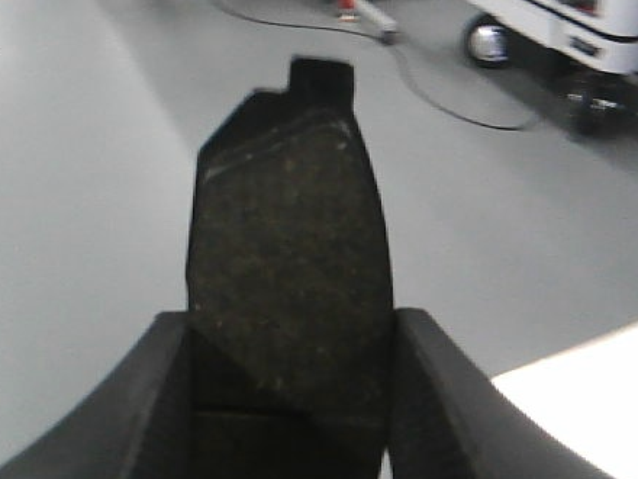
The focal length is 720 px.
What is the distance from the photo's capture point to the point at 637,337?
0.441 metres

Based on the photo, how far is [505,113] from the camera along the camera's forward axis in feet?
7.565

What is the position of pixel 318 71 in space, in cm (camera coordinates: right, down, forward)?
(0.0, -2.8, 11.9)

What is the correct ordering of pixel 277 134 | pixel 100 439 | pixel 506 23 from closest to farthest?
pixel 100 439 → pixel 277 134 → pixel 506 23

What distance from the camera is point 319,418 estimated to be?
0.396 ft

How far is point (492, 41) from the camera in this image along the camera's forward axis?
2496 mm

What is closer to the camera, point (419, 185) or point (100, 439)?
point (100, 439)

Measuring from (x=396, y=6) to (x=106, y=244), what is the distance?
6.070 ft

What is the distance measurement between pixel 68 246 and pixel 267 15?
1.622 m

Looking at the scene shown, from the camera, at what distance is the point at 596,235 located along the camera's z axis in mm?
1818

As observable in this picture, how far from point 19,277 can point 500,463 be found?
1.775m

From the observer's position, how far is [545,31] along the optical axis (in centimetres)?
217.4

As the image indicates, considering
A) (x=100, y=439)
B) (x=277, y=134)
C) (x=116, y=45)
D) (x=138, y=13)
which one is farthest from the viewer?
(x=138, y=13)

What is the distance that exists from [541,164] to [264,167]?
2074 millimetres

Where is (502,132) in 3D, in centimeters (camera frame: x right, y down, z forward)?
(56.5, -33.0, 221.8)

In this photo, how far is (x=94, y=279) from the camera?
5.555 feet

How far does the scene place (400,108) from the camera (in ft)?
7.733

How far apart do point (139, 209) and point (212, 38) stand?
1.175 meters

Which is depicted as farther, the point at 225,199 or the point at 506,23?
the point at 506,23

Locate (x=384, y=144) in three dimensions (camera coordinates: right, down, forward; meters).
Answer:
(0.201, -0.291, 2.180)

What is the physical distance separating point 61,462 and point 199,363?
0.128 ft

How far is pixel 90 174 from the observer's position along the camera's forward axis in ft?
6.684

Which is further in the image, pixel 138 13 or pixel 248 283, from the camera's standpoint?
pixel 138 13
